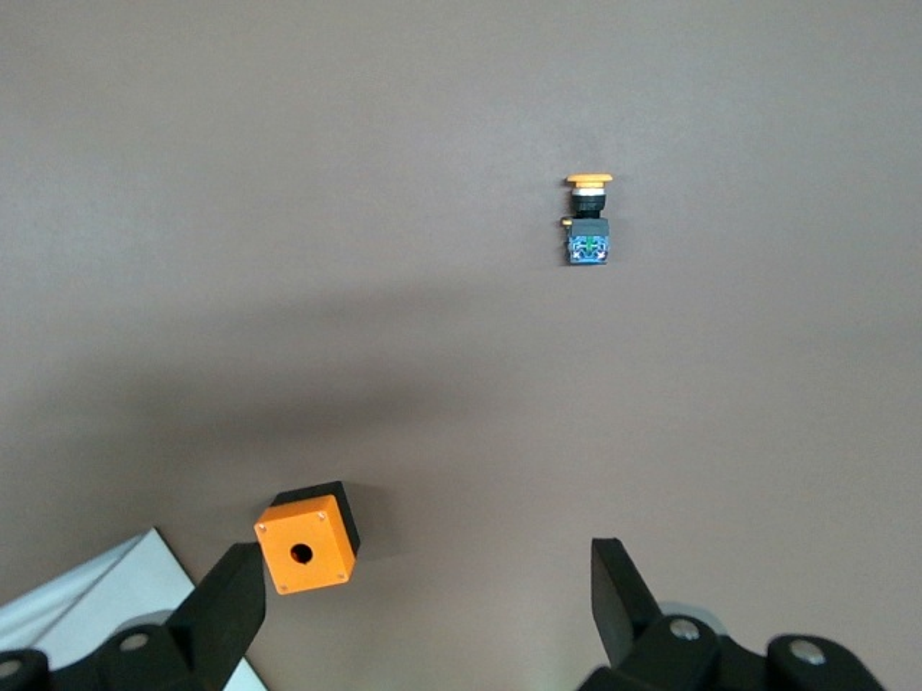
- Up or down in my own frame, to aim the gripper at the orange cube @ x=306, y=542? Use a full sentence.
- In the gripper frame, pointing straight at the orange cube @ x=306, y=542 requires the gripper to move down.
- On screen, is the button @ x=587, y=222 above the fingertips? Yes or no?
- Yes.
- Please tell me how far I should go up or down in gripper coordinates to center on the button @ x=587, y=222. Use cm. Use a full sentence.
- The up/down offset of the button @ x=587, y=222 from the tool axis, in gripper coordinates, is 13.1 cm up.
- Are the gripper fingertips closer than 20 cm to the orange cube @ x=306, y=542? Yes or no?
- No
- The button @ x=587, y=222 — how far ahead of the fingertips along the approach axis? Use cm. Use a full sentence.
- Ignoring sideways offset, the button @ x=587, y=222 is ahead of the fingertips along the tool axis by 34.0 cm.
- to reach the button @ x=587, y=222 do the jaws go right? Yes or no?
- Yes
